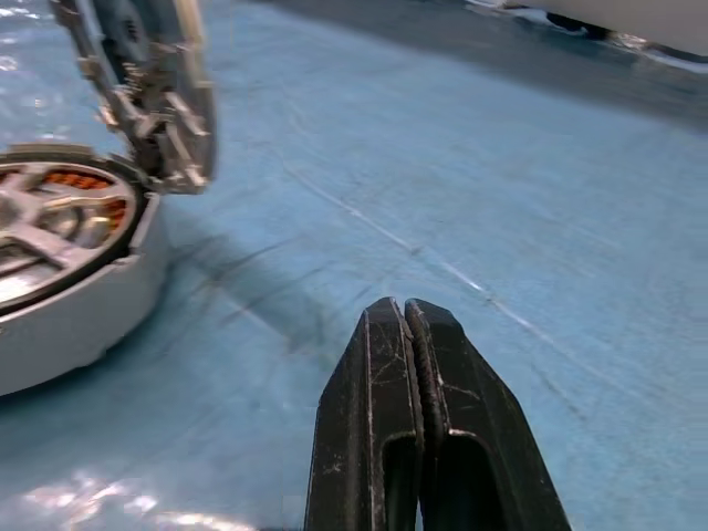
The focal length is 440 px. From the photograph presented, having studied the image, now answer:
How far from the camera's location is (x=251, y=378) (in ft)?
0.43

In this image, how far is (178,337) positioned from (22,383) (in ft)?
0.14

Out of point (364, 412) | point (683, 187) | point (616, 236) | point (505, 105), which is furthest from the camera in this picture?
point (505, 105)

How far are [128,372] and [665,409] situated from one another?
16.3cm

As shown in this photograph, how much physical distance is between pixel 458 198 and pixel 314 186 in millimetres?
71

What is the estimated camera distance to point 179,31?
4.17 inches

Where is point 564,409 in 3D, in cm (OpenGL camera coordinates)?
(6.4, -4.2, -12.9)

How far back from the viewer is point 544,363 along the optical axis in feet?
0.47

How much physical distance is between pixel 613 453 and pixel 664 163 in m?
0.21

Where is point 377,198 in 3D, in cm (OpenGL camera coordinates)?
(1.4, 3.4, -21.2)

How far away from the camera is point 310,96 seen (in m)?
0.31

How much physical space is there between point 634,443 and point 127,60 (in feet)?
0.62

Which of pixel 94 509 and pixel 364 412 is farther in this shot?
pixel 94 509

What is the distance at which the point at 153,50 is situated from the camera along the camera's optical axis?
0.12 metres

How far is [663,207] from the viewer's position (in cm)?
22.1

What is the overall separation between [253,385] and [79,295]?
0.176 feet

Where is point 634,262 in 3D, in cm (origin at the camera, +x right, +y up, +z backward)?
(12.2, 0.2, -18.5)

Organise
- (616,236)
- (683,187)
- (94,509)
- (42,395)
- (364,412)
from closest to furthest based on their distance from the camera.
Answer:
(364,412) < (94,509) < (42,395) < (616,236) < (683,187)

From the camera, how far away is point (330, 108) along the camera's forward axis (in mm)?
294

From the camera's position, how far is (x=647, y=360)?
14.5cm

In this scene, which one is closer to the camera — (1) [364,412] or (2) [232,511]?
(1) [364,412]

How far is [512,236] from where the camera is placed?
195 millimetres
